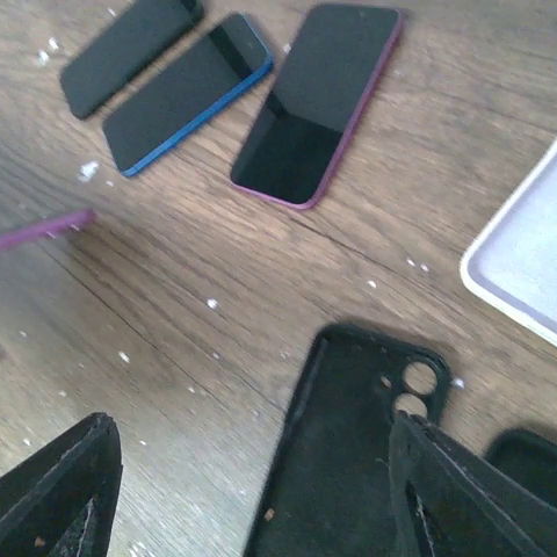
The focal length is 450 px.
Operator: State whether the black phone near (298, 139) appears left or right of the gripper. Tell me briefly.
Robot: Right, as far as I can tell.
Operator: What's the image-vertical offset of the blue phone near (229, 60) from the gripper's line in the wrist camera? Answer in a sentence.
Robot: Shift 3.0 inches up to line up.
Operator: Does pointing the jaws straight at the black phone near (298, 139) require an upward or a downward shift in the gripper camera image? Answer in a sentence.
Robot: Go up to aim at the black phone near (298, 139).
